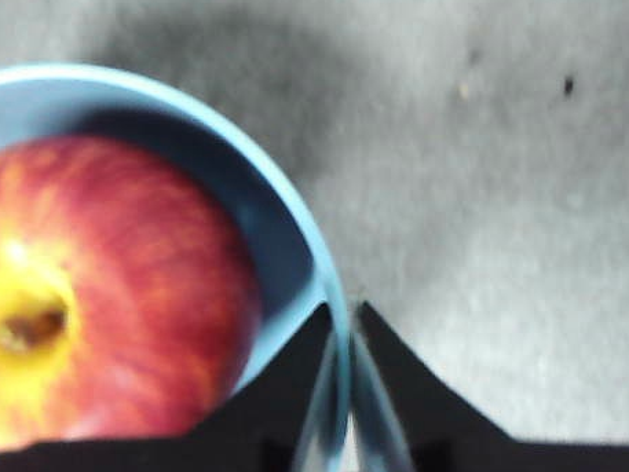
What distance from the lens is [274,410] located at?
8.8cm

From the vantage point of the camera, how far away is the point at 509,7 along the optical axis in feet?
0.486

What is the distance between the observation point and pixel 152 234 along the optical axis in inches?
4.88

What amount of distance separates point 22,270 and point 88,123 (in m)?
0.039

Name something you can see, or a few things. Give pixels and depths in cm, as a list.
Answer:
- apple [76, 299]: 12.1 cm

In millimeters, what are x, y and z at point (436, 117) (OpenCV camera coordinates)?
(32, -31, 158)

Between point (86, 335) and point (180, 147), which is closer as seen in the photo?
point (86, 335)

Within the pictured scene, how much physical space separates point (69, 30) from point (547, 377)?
163mm

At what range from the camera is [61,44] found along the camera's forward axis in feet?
0.582

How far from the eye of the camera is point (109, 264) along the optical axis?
0.397 ft

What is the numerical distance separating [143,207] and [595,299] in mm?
114

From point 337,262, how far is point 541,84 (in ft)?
0.233

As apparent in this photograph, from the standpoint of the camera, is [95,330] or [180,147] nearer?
[95,330]

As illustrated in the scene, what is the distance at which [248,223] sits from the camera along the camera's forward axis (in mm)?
154

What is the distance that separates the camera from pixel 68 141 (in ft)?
0.440

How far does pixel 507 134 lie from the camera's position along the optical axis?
0.509 feet

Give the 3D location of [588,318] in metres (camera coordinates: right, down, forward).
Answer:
(0.071, 0.022, 0.161)

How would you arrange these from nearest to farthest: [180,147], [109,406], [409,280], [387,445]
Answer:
[387,445], [109,406], [180,147], [409,280]
